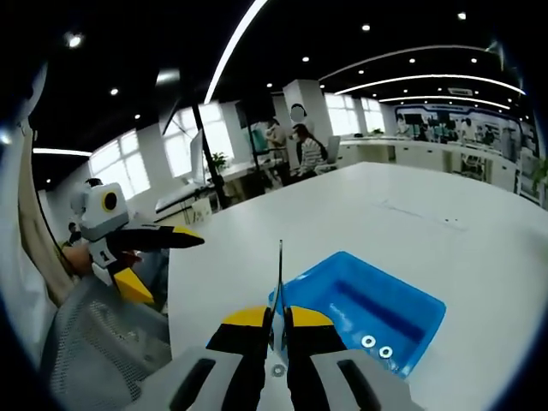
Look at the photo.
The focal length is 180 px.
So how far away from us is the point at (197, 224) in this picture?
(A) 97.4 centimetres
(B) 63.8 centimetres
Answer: B
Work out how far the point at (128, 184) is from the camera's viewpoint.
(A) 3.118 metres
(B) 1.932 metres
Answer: A
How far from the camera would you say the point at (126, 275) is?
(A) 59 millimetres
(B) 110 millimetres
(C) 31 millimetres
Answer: B
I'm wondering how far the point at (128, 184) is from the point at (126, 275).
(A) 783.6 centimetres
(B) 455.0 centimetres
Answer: B
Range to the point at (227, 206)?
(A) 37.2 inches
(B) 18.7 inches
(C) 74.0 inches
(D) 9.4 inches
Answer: A
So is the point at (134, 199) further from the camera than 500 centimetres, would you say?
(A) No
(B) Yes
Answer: A
